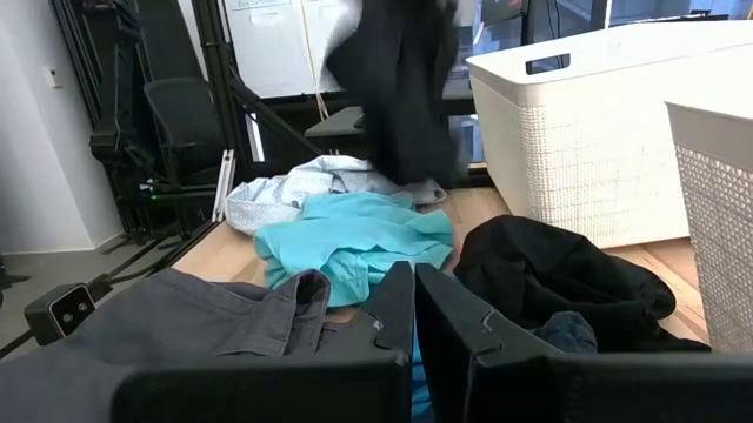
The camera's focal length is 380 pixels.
[request] Along the horizontal axis of the image, is the teal garment @ <359, 230> left or right of the black garment @ <532, 266>?
[reply] left
[request] Does forward motion of 73 centimeters put the gripper's fingertips on the near side of the point level with the teal garment @ <359, 230>?
[reply] no
[request] Would the fingertips undershoot the black garment @ <532, 266> if the gripper advanced 44 centimeters?
[reply] no
